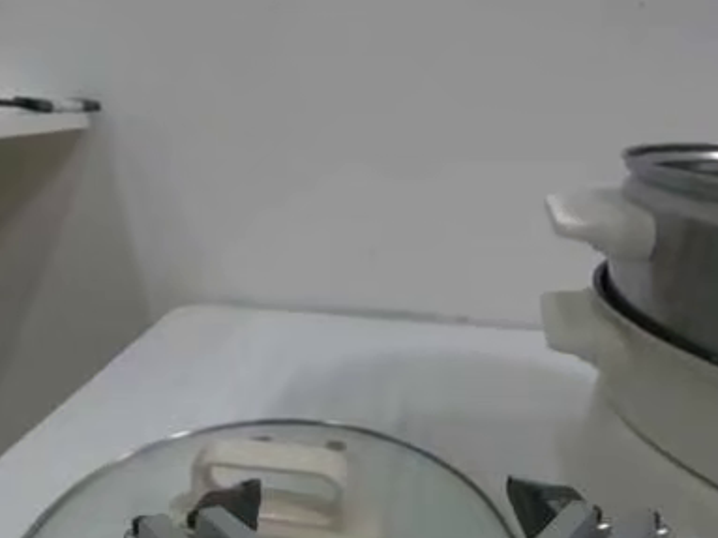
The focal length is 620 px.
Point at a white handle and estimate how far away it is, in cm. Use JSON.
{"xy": [597, 218], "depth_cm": 29.7}
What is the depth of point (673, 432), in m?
0.285
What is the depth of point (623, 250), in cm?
29.3
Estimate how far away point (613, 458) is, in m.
0.329
